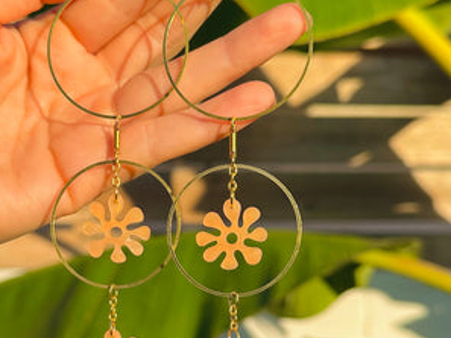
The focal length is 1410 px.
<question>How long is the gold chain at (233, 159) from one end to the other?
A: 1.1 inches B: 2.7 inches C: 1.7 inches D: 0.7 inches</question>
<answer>A</answer>
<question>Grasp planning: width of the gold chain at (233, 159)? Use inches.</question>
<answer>0.1 inches</answer>
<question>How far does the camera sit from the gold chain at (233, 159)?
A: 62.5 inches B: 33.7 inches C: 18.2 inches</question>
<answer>C</answer>
